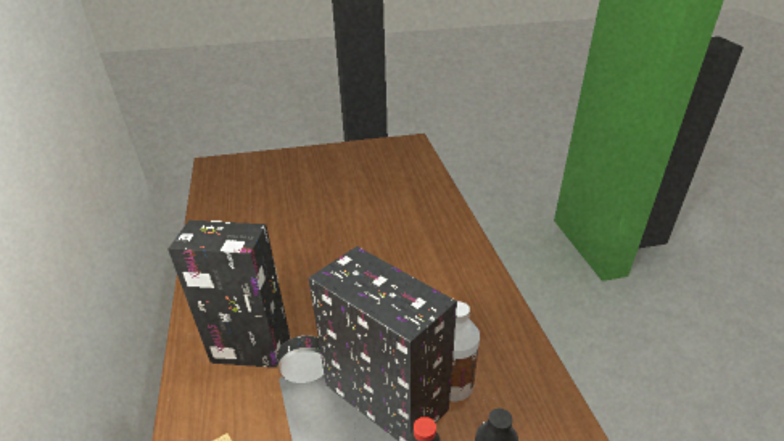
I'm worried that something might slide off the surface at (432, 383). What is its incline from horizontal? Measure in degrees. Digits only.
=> 90
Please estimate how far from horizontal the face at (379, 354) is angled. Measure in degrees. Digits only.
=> 90
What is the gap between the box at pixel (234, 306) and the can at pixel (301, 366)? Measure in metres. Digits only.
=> 0.014
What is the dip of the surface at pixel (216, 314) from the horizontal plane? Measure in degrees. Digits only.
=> 90
